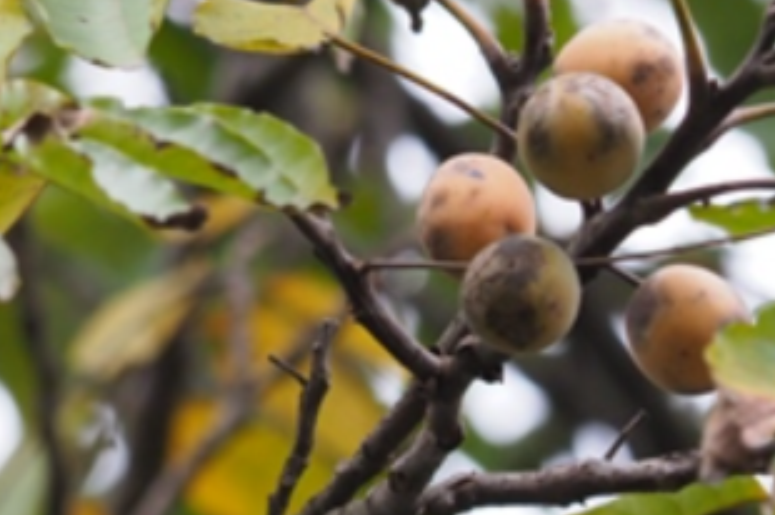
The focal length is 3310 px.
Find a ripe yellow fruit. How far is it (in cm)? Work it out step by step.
Position in the image: (681, 326)
Opposite edges: (661, 386), (698, 268)
Size in pixels = √((698 - 661)² + (386 - 268)²) = 124 px
True size ≈ 3.2 cm
Depth = focal length · true size / size in pixels = 3310 · 3.2 / 124 = 85.4 cm
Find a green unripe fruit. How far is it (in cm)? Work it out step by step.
Position in the image: (581, 136)
Opposite edges: (543, 83), (616, 188)
Size in pixels = √((616 - 543)² + (188 - 83)²) = 128 px
True size ≈ 3.2 cm
Depth = focal length · true size / size in pixels = 3310 · 3.2 / 128 = 82.8 cm
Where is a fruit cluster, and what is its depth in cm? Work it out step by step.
Position in the image: (573, 166)
Opposite edges: (568, 46), (653, 381)
Size in pixels = √((653 - 568)² + (381 - 46)²) = 346 px
True size ≈ 8.9 cm
Depth = focal length · true size / size in pixels = 3310 · 8.9 / 346 = 85.1 cm
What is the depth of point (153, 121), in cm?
76.1
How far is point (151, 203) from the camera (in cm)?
73.6
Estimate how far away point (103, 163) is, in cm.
74.5
